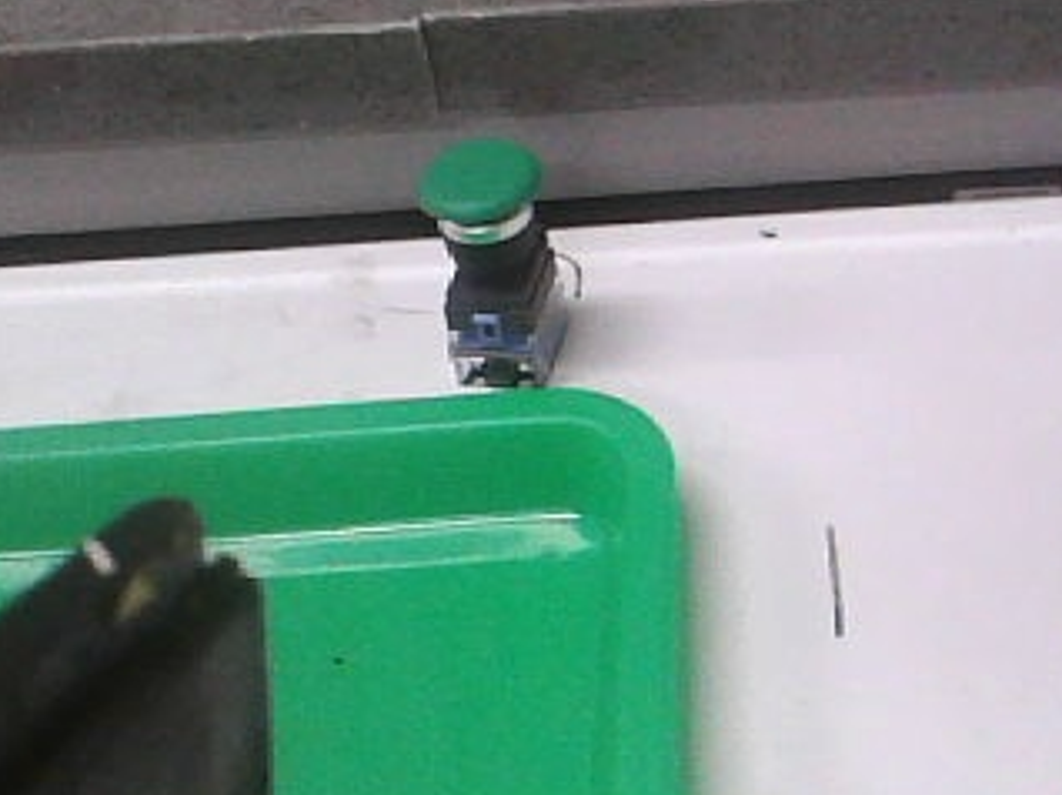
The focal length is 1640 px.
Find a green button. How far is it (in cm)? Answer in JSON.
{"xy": [485, 178], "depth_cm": 49.7}
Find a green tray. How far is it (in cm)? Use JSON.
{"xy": [465, 559], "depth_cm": 46.7}
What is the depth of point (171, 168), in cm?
58.2
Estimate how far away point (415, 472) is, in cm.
47.3
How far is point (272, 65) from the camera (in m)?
0.543
